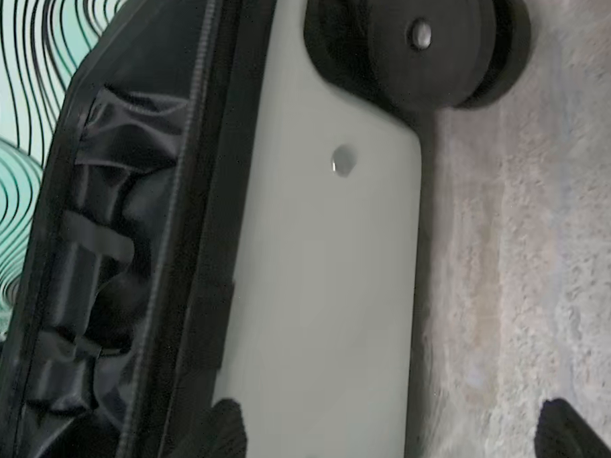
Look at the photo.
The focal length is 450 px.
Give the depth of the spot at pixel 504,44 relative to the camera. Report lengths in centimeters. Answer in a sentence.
The camera is separated from the spot at pixel 504,44 by 18.0 cm.
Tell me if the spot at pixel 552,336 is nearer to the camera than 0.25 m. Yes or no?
Yes
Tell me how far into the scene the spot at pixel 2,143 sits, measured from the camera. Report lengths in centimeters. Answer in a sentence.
In camera coordinates, the spot at pixel 2,143 has a depth of 48.6 cm.
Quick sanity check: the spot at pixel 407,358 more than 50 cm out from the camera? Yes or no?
No
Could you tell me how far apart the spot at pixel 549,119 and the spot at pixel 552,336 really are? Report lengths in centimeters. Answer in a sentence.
The distance separating the spot at pixel 549,119 and the spot at pixel 552,336 is roughly 7.8 cm.
